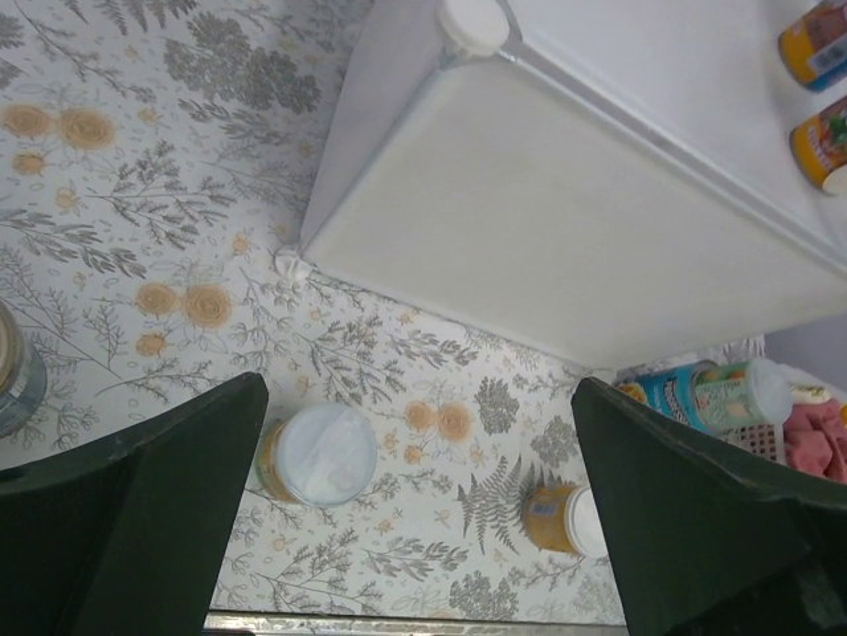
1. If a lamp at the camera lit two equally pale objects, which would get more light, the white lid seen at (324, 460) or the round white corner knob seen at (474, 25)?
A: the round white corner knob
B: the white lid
A: the round white corner knob
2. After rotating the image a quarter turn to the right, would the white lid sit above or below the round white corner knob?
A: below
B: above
B: above
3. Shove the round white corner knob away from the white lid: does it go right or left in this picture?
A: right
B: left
A: right
